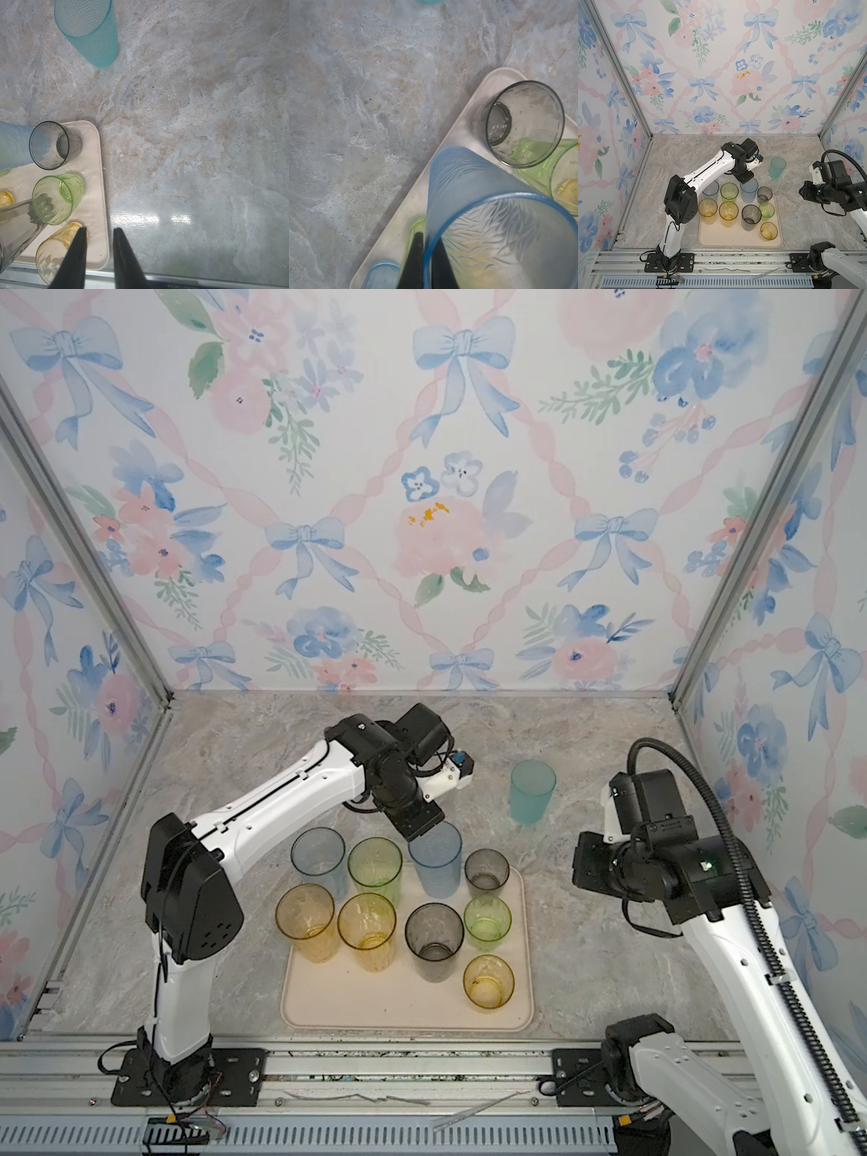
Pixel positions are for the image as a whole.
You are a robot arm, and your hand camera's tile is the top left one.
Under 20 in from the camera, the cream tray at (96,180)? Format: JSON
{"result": true}

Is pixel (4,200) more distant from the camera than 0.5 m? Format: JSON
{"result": false}

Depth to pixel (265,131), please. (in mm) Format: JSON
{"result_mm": 308}

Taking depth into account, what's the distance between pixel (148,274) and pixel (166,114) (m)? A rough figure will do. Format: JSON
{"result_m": 0.27}

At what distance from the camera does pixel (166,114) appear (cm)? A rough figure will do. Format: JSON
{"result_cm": 31}

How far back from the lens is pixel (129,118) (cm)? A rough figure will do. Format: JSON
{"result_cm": 31}

